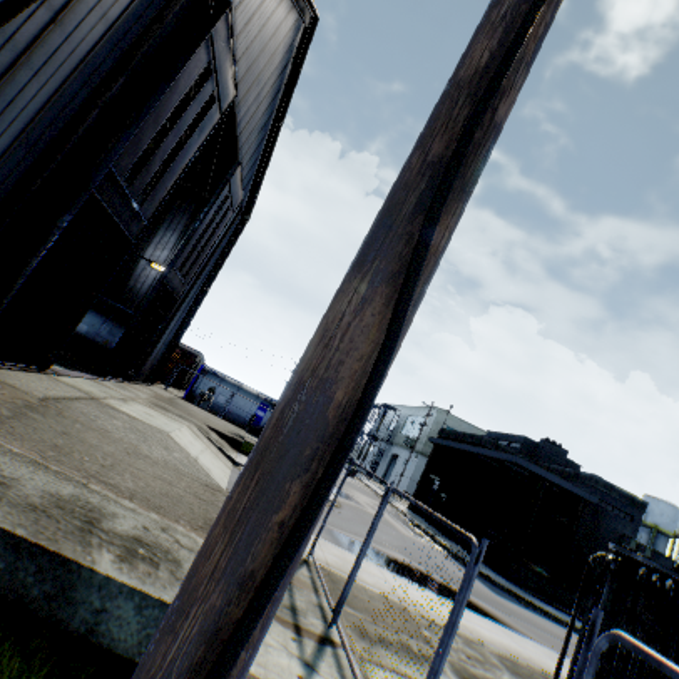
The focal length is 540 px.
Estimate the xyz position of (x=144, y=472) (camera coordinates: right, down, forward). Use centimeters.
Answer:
(-332, 221, 1017)

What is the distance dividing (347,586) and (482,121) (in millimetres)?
8568

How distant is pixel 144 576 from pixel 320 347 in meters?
5.34

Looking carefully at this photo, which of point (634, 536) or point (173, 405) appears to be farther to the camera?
point (634, 536)

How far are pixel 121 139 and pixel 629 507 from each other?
32.9 meters

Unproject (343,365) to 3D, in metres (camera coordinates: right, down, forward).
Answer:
(0.02, 0.05, 1.27)

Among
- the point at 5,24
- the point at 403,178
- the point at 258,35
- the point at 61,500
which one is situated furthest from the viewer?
the point at 258,35

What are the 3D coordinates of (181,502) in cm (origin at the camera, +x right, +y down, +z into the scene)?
(-245, 251, 935)

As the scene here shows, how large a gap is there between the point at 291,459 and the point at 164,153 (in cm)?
1586

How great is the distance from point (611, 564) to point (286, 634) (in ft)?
19.8

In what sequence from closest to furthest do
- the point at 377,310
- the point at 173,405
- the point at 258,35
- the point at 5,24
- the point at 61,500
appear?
the point at 377,310 < the point at 61,500 < the point at 5,24 < the point at 258,35 < the point at 173,405

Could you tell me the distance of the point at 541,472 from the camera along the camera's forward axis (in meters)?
30.4

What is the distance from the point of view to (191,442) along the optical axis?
61.0 feet

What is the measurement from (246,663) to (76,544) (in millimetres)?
5238

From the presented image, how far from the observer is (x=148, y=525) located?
7.37 metres

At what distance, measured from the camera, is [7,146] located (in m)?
9.38

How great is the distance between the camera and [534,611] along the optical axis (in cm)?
2394

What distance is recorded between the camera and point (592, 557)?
33.5ft

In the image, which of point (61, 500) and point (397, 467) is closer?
point (61, 500)

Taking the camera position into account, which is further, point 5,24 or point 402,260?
point 5,24

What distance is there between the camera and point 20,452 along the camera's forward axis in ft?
25.6

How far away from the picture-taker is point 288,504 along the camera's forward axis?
4.02 feet

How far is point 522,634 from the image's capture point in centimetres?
1721
